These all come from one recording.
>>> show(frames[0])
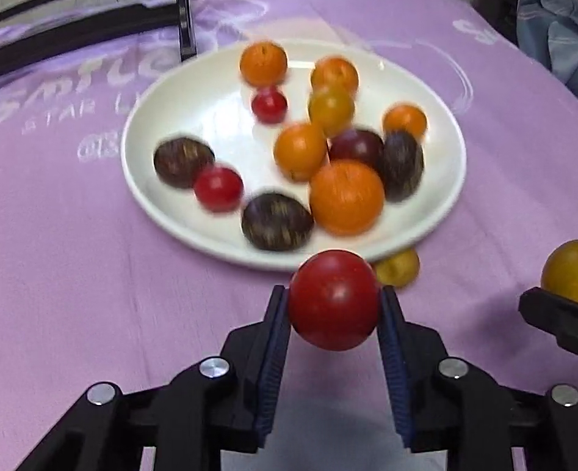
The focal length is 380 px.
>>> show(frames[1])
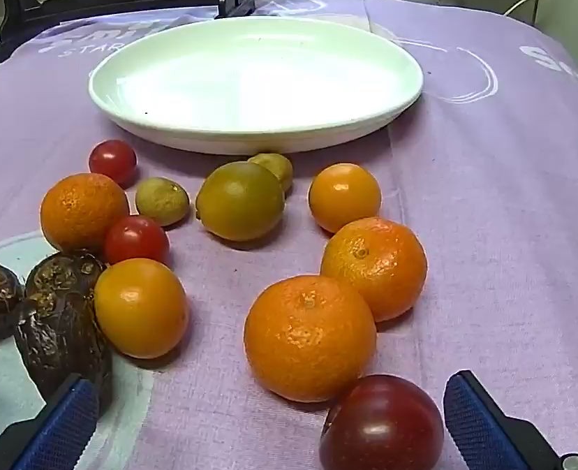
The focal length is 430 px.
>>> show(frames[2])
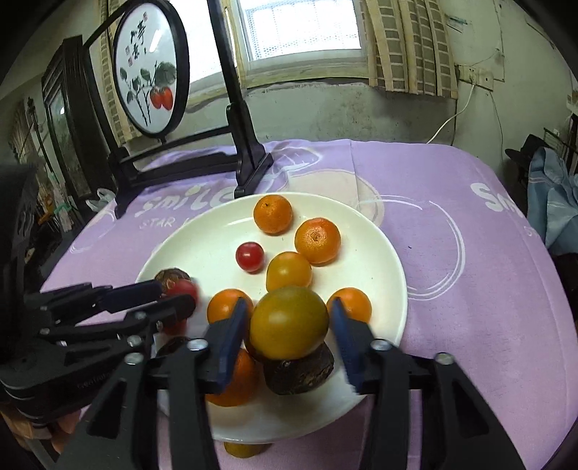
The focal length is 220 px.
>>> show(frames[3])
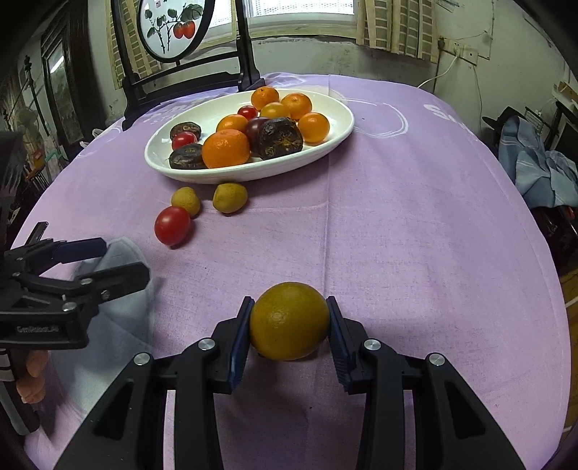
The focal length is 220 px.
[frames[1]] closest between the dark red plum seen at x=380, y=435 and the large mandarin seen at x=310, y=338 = The dark red plum
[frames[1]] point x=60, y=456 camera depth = 7.7 cm
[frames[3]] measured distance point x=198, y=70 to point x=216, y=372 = 128.9 cm
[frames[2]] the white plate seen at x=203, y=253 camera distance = 24.7 cm
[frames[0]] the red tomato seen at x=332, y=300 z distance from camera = 10.8 cm
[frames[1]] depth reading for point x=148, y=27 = 47.8 cm
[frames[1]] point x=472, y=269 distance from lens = 19.3 cm
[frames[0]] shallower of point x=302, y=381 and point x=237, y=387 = Point x=237, y=387
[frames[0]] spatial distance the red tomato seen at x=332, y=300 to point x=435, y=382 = 4.0 cm
